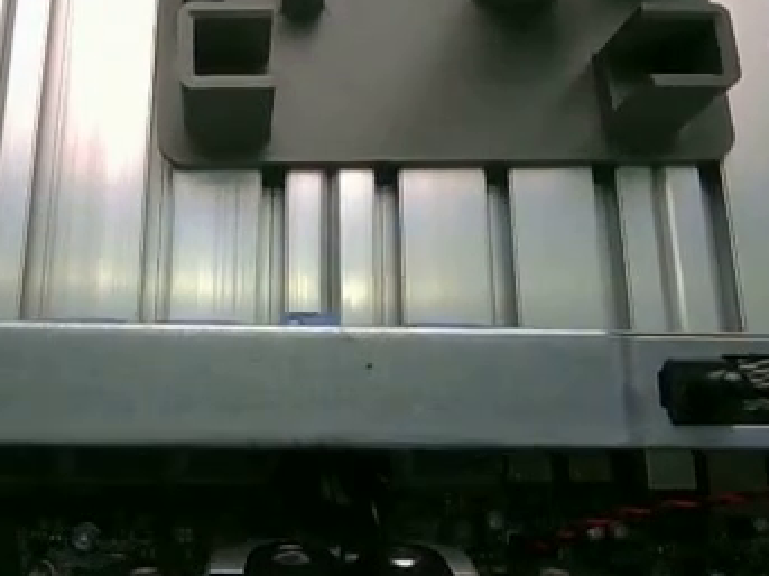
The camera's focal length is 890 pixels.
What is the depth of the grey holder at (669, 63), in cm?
29.0
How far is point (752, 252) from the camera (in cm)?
31.4
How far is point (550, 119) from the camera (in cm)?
32.2
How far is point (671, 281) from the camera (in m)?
0.311
